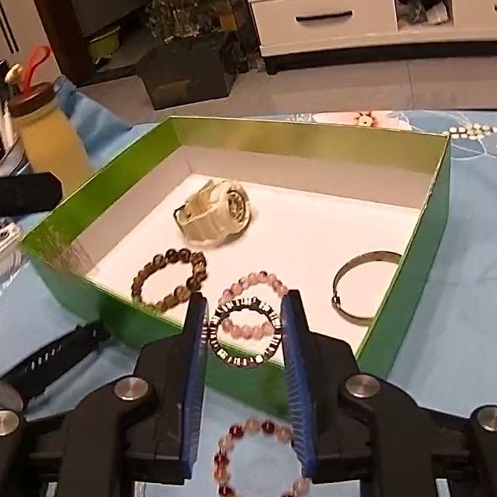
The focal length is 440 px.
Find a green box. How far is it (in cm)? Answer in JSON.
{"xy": [308, 176], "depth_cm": 38.0}
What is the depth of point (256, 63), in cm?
201.5
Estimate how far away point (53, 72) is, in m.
2.627
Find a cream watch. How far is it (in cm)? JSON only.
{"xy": [217, 210], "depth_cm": 34.7}
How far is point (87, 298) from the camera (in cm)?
27.7
